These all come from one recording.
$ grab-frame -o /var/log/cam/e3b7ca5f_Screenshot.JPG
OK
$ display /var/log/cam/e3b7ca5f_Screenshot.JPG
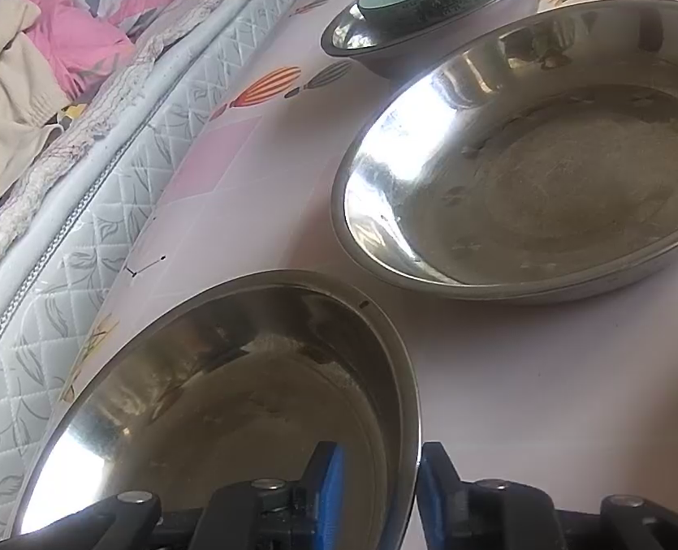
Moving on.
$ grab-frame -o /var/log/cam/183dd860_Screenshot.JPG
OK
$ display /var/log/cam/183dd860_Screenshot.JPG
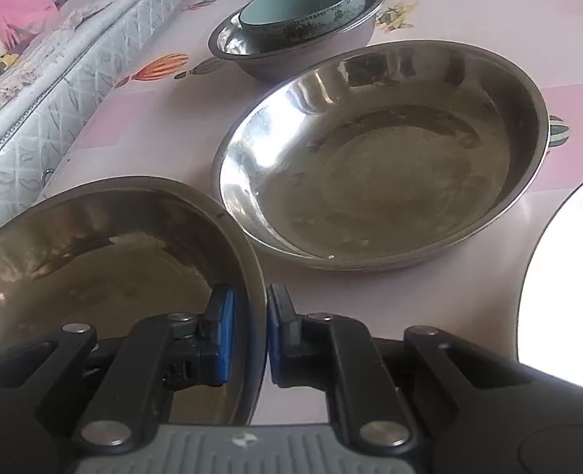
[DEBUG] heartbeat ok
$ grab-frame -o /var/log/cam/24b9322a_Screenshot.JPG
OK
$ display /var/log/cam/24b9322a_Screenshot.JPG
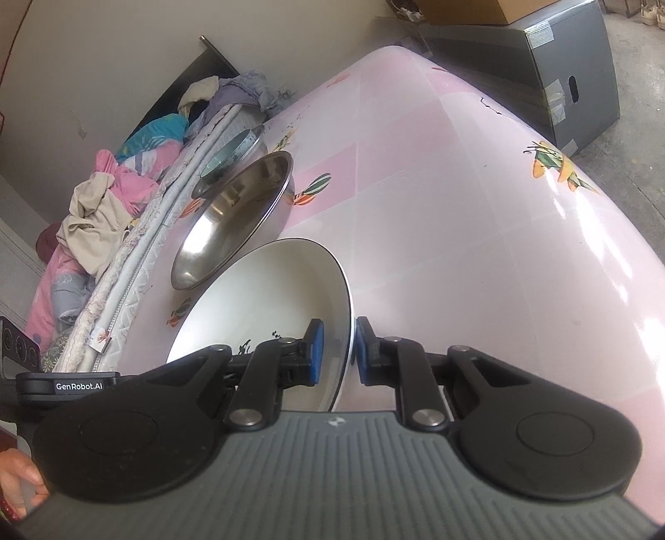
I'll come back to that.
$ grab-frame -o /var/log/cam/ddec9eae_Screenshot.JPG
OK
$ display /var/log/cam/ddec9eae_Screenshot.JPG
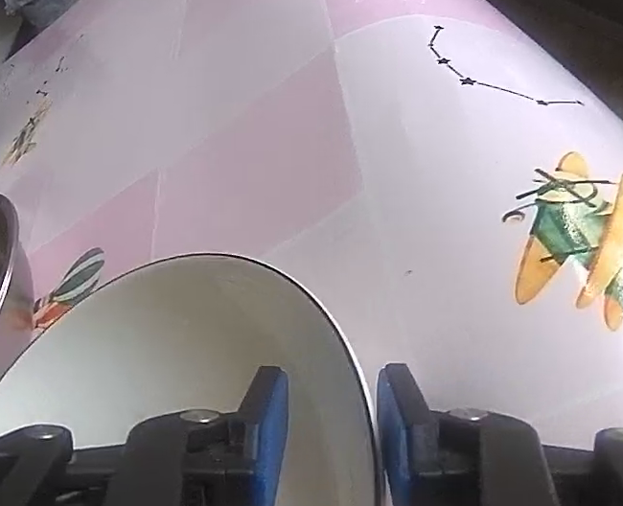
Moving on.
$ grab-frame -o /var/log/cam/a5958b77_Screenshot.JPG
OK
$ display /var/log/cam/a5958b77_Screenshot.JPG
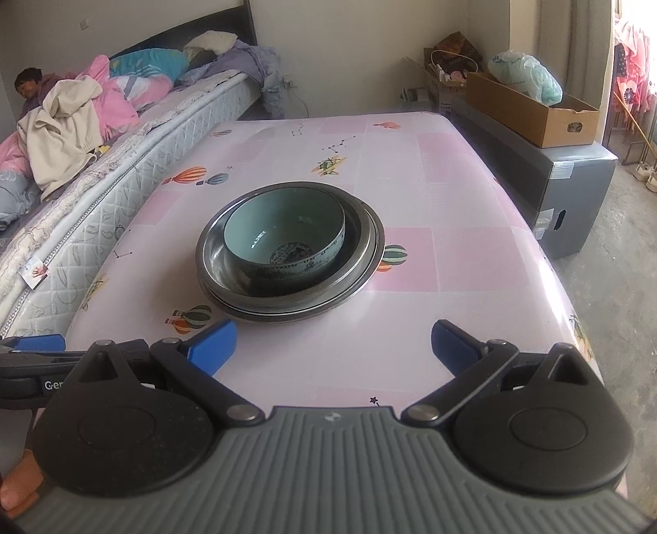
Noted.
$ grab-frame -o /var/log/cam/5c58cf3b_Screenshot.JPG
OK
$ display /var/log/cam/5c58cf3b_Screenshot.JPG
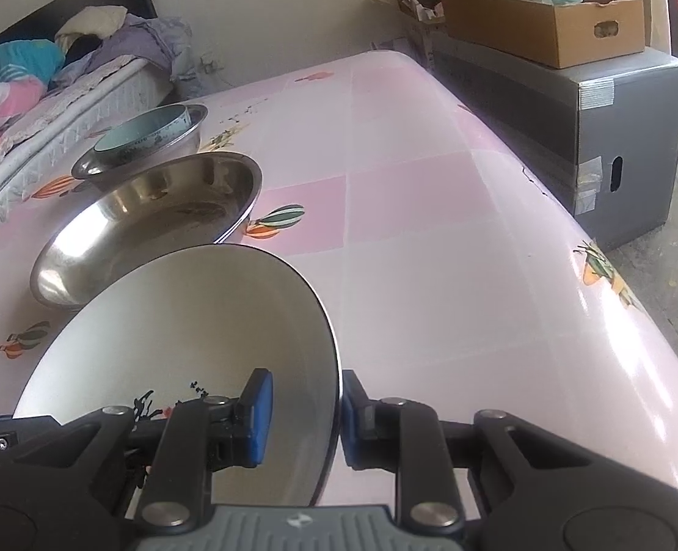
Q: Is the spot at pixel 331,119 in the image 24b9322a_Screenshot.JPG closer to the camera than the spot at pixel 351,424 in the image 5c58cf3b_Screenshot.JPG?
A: No.
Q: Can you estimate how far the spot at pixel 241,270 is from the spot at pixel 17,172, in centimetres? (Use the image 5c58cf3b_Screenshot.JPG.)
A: 97.8
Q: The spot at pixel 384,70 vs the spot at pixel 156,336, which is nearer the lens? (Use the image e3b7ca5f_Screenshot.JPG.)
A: spot at pixel 156,336
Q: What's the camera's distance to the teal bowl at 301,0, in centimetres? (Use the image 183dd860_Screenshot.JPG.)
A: 41.2
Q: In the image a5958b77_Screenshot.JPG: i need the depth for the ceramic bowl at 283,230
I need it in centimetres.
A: 32.9
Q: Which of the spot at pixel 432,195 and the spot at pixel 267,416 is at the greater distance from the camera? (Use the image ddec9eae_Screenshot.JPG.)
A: spot at pixel 432,195
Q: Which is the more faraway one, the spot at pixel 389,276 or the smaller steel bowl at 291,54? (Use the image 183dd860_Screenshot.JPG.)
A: smaller steel bowl at 291,54
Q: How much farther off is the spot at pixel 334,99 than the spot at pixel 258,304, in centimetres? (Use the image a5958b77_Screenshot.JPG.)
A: 158.8
